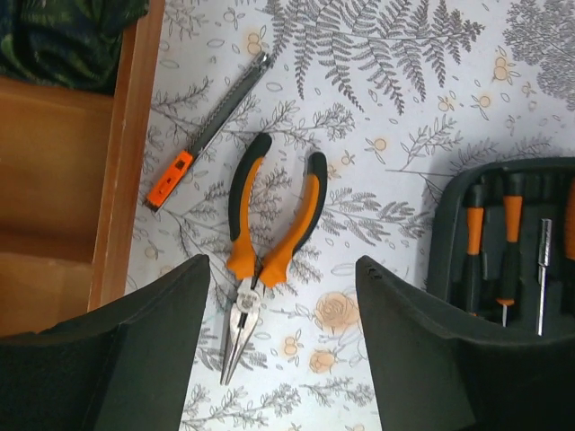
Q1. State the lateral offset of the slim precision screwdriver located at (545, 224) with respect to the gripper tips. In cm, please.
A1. right 18.6 cm

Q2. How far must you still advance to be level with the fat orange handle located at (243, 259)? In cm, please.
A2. about 3.8 cm

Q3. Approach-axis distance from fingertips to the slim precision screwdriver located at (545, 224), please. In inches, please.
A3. about 2.9 in

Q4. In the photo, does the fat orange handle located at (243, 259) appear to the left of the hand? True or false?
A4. true

